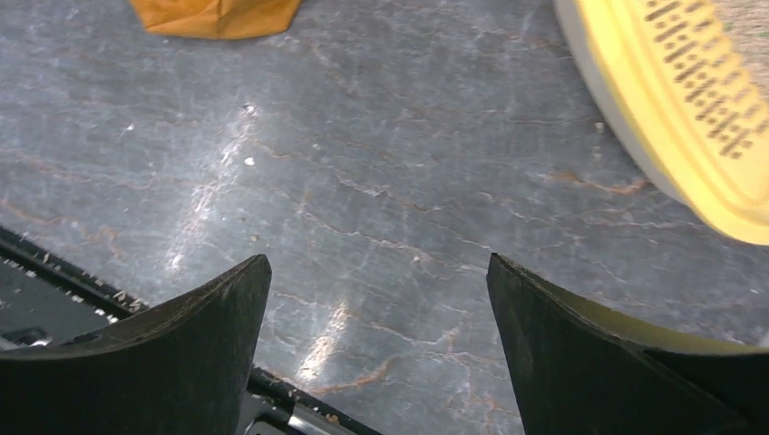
Question: How far must I translate sideways so my jaws align with the bag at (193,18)? In cm, please. Round it.
Answer: Left 13 cm.

Question: How much reach is still needed along the approach axis to get level with the bag? In cm, please. Round it.
Answer: 20 cm.

